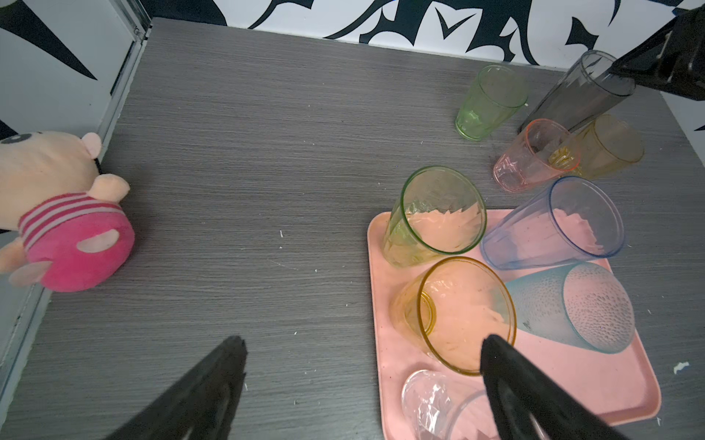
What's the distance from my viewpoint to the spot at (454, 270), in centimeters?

About 22.5 cm.

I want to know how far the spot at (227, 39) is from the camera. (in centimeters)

Roughly 45.9 cm from the viewpoint.

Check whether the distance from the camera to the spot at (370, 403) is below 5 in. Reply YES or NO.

NO

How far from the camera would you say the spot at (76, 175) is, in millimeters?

The camera is 269 mm from the spot at (76, 175).

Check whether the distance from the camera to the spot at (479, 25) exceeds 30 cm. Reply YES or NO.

YES

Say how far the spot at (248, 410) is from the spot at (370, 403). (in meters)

About 0.135 m apart.

